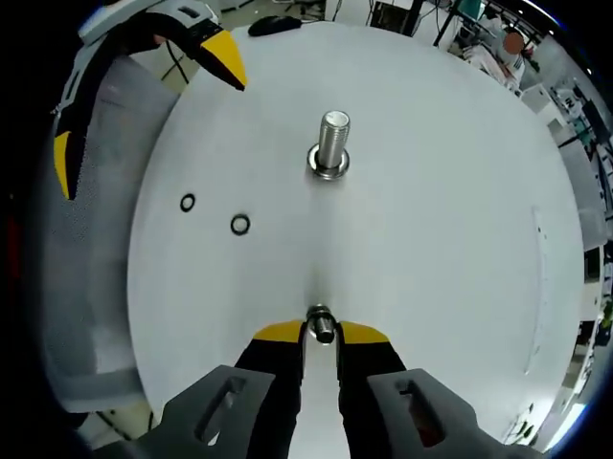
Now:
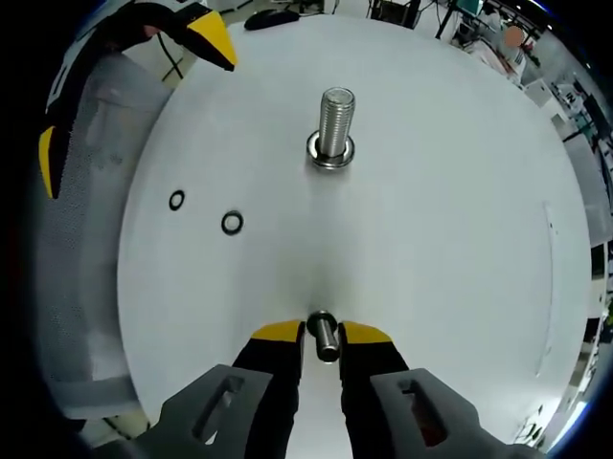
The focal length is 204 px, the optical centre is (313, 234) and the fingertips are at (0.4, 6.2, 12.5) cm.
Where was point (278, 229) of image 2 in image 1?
[281, 232]
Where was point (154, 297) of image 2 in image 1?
[164, 293]
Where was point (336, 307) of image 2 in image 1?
[335, 307]
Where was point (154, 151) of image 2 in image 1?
[163, 155]
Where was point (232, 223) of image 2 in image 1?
[240, 224]
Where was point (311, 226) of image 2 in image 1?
[310, 229]
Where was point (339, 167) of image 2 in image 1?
[335, 178]
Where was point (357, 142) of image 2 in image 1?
[352, 154]
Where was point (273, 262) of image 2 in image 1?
[276, 261]
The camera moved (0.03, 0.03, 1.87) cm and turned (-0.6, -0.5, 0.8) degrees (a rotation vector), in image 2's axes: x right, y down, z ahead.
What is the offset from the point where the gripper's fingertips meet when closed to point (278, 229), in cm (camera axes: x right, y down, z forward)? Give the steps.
Same point in image 1: (281, 232)
Lens distortion: small
Without the rotation = (281, 232) rotated by (0.6, 0.5, -0.8) degrees = (283, 230)
Disparity in x = 283 - 278 = 5 px, too small to triangulate
Estimated depth: about 14.3 cm
Right of the camera = (x - centre x) * depth / focal length = (278 - 313) * 14.3 / 204 = -2.5 cm
Down from the camera = (y - centre y) * depth / focal length = (229 - 234) * 14.3 / 204 = -0.4 cm
Offset = (right, down, depth) - fingertips = (-2.5, -0.4, 14.3) - (0.4, 6.2, 12.5) = (-2.9, -6.6, 1.8) cm
Between the fingers? no
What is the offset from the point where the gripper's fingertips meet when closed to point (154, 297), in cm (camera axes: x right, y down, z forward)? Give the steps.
Same point in image 1: (164, 293)
Lens distortion: too large to triangulate
Estimated depth: about 13.1 cm
Right of the camera: about -13.9 cm
Down from the camera: about 5.6 cm
Offset = (right, down, depth) - fingertips = (-13.9, 5.6, 13.1) - (0.4, 6.2, 12.5) = (-14.3, -0.6, 0.6) cm
Between the fingers? no
